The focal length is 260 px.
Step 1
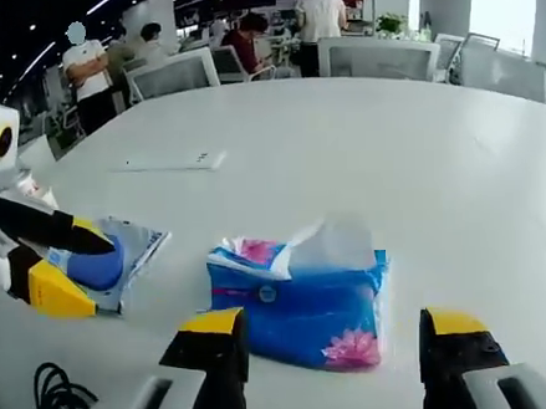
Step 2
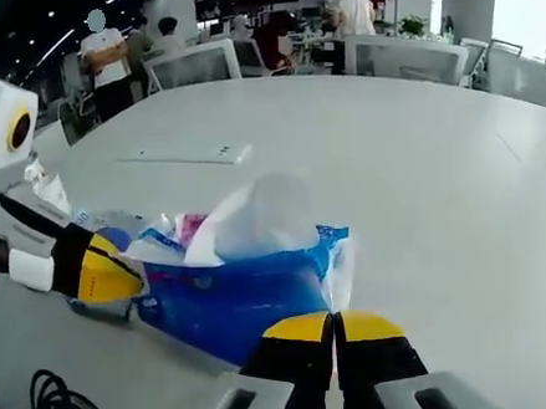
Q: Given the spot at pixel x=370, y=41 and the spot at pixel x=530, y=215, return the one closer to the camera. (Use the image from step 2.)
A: spot at pixel x=530, y=215
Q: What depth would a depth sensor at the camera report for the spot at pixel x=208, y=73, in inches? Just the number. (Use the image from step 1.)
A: 39.1
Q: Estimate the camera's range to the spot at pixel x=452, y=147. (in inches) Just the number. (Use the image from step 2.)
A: 14.1
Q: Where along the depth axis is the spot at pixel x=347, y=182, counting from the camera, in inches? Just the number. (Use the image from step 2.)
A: 12.6
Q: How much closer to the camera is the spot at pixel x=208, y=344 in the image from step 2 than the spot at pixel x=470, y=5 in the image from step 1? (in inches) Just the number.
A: 69.2
